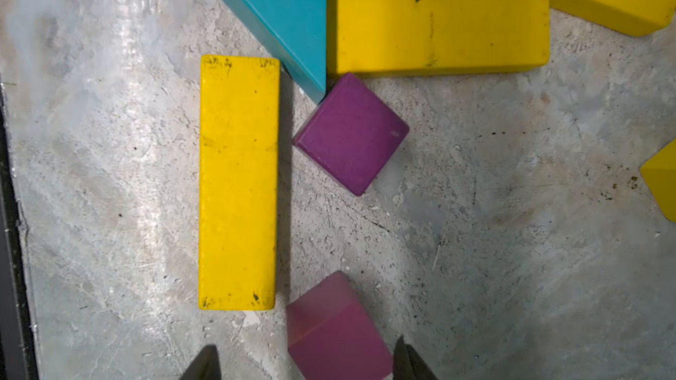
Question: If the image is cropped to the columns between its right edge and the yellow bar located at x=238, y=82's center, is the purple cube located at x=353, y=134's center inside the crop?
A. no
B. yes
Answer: B

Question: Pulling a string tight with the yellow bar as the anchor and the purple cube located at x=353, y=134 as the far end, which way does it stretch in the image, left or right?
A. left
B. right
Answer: B

